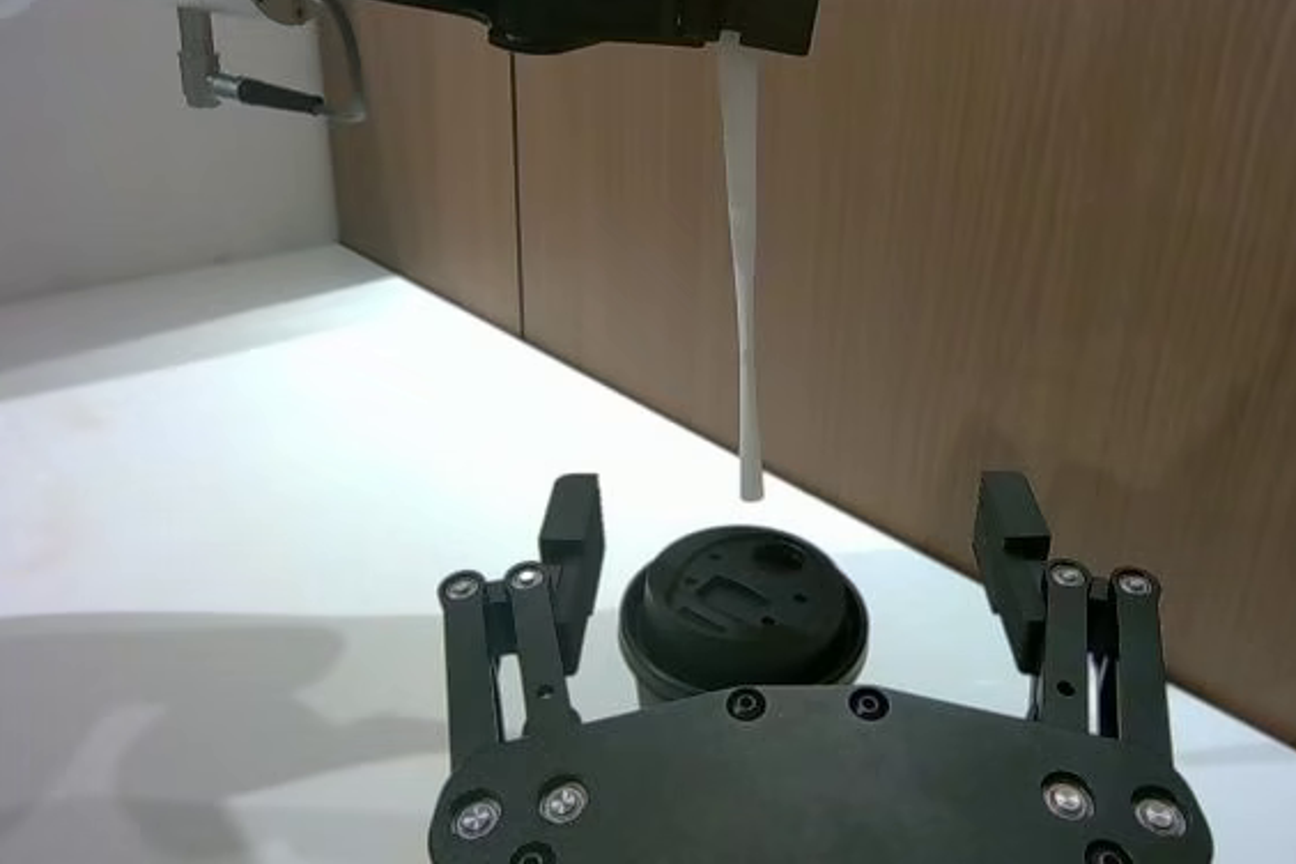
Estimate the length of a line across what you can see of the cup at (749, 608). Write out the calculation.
Actual span: about 8.8 cm
Endpoints: (621, 621), (861, 597)
Span in the image = sqrt((861 - 621)^2 + (621 - 597)^2) = 241 px
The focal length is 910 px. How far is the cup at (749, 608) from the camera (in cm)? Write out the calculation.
Depth = focal length * actual span / span in the image = 910 * 8.8 / 241 = 33.2 cm
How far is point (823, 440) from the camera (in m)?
0.566
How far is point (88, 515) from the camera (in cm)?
53.2
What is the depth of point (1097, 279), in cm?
41.5
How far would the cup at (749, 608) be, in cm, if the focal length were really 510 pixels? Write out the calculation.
Depth = focal length * actual span / span in the image = 510 * 8.8 / 241 = 18.6 cm
